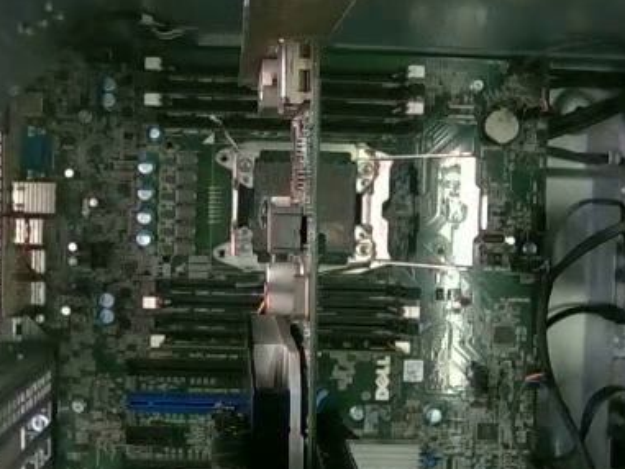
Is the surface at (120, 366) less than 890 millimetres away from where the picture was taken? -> yes
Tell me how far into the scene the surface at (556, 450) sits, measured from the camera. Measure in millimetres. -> I'd estimate 401 millimetres.
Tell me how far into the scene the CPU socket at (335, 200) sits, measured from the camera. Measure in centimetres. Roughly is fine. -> Looks like 38 centimetres.
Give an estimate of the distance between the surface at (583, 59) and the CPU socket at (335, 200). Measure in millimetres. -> My estimate is 164 millimetres.
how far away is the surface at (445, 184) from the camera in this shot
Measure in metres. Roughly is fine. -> Somewhere near 0.38 metres.
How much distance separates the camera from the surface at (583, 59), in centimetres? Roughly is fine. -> 39 centimetres or so.
